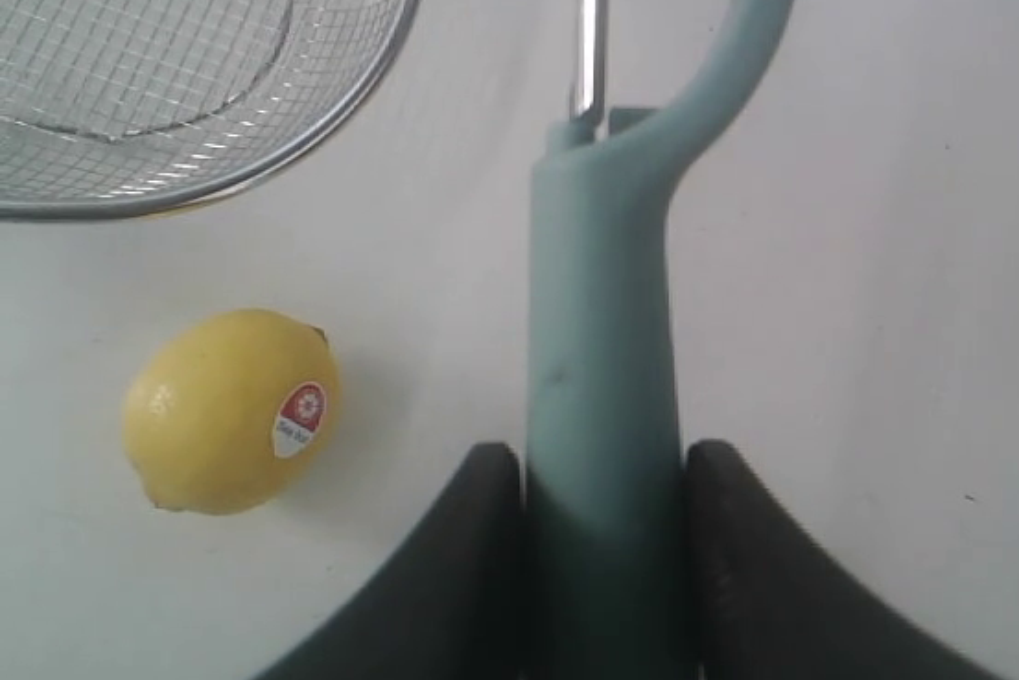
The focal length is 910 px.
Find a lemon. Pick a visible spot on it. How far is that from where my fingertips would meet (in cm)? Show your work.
Where the fingertips would meet: pixel (600, 527), depth ≈ 12.0 cm
Lemon: pixel (231, 411), depth ≈ 26.4 cm
Ahead = object depth - fingertip depth = 26.4 - 12.0 = 14.4 cm
Right of the fingertips ≈ -10.5 cm
Down from the fingertips ≈ 0.7 cm
Distance = sqrt(ahead^2 + right^2 + down^2) = sqrt(14.4^2 + (-10.5)^2 + 0.7^2) = 17.8 cm
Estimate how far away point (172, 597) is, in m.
0.301
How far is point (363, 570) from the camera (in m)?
0.316
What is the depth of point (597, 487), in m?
0.112
